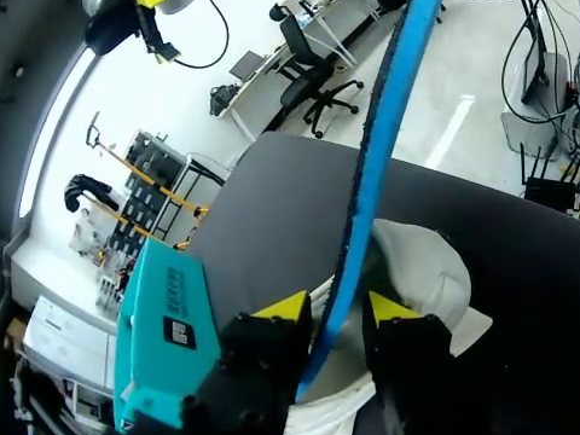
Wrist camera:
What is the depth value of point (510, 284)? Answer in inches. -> around 5.3in
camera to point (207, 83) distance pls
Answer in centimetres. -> around 260.6cm
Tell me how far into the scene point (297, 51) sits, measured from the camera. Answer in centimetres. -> around 179.5cm
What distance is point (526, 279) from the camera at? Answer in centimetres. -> around 12.4cm
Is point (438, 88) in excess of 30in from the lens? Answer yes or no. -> yes
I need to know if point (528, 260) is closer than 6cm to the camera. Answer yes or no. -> no
